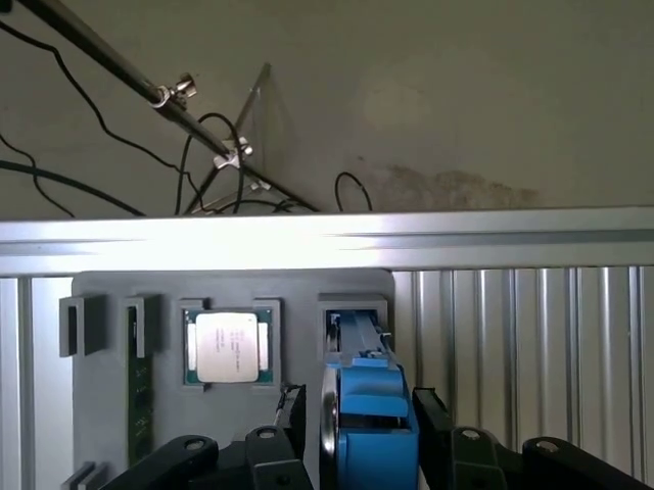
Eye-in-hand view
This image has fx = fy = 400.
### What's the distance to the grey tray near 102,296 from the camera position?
The depth is 25.3cm.

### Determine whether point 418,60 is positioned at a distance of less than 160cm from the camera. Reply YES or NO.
YES

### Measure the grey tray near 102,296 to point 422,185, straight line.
98.1cm or so.

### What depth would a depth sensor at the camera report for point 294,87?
Point 294,87 sits about 112.7cm away.

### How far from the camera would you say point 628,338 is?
Roughly 25.9cm from the viewpoint.

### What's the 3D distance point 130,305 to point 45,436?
It's about 11.9cm.

